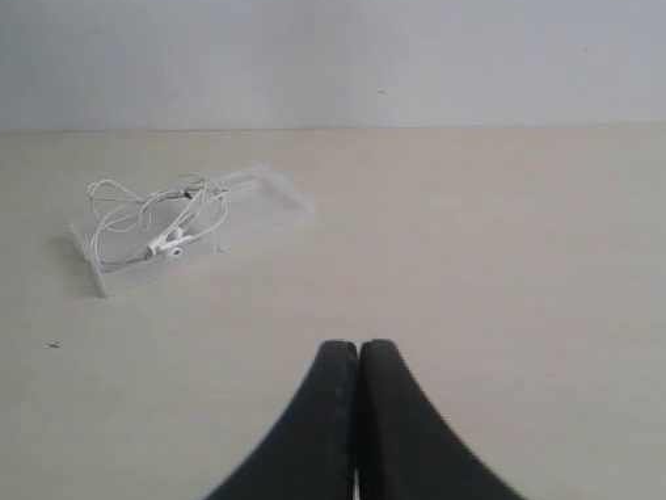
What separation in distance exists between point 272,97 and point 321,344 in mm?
405

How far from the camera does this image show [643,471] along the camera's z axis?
32.4 cm

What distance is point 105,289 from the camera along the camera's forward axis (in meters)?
0.507

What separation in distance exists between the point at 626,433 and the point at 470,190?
0.283 m

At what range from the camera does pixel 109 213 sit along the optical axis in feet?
2.002

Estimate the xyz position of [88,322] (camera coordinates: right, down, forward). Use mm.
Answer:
(-176, 51, 479)

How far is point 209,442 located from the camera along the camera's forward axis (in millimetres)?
371

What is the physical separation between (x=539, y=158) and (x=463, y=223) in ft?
0.472

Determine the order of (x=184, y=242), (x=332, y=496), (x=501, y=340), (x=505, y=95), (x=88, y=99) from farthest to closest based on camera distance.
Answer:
(x=88, y=99) > (x=505, y=95) > (x=184, y=242) > (x=501, y=340) > (x=332, y=496)

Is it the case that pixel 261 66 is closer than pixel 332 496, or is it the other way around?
pixel 332 496

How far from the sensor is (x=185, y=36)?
720 mm

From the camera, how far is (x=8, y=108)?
834 millimetres

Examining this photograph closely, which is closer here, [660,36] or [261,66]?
[660,36]

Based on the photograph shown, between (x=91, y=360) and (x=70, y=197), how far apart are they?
0.895 ft

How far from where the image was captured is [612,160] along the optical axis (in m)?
0.602

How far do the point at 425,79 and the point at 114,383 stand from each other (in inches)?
17.59

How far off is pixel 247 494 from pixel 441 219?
48.7cm

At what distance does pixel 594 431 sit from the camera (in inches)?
13.68

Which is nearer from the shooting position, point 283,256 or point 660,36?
point 283,256

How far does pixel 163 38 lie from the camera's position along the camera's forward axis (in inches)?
28.69

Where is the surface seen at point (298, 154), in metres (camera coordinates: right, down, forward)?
(-0.037, -0.103, 0.691)

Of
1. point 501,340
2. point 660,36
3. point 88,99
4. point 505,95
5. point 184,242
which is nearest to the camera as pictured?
point 501,340

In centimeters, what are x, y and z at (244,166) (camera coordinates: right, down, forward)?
(-9.3, -8.9, 68.1)
